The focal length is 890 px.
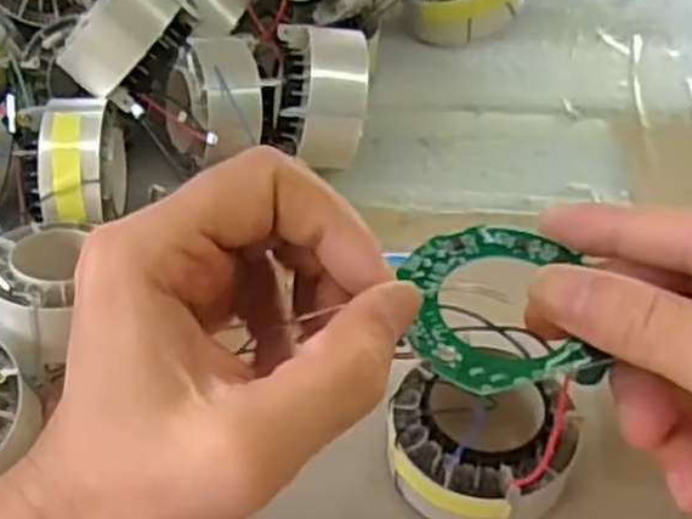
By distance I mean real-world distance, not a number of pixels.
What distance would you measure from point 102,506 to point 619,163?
0.335 metres

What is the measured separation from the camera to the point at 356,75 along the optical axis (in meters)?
0.415

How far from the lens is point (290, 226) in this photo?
236 millimetres

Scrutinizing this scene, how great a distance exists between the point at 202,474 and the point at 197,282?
0.163ft

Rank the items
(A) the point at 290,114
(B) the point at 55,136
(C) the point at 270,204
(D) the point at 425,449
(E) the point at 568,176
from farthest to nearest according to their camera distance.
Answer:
(E) the point at 568,176, (A) the point at 290,114, (B) the point at 55,136, (D) the point at 425,449, (C) the point at 270,204

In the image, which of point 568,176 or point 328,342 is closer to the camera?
point 328,342

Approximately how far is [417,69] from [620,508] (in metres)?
0.273

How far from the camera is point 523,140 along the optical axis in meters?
0.482

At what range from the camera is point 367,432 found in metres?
0.354

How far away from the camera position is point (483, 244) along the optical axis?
0.296 metres

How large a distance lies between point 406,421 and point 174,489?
0.140 meters

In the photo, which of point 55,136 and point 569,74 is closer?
point 55,136

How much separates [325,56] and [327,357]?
23.0 cm

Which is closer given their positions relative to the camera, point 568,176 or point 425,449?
point 425,449

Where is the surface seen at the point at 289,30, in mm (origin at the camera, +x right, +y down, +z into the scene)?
(-29, -110, 439)

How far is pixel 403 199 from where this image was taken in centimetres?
45.1

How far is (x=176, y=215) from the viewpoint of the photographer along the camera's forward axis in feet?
0.719

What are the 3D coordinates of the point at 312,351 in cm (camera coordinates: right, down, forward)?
(-0.8, 2.2, 21.7)

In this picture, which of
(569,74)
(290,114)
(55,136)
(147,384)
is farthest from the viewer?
(569,74)

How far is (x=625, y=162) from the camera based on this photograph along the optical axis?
471mm

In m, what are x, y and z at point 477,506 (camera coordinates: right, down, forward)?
(0.045, 0.086, 0.318)

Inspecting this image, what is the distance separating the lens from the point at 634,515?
1.128ft

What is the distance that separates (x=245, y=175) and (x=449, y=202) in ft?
0.771
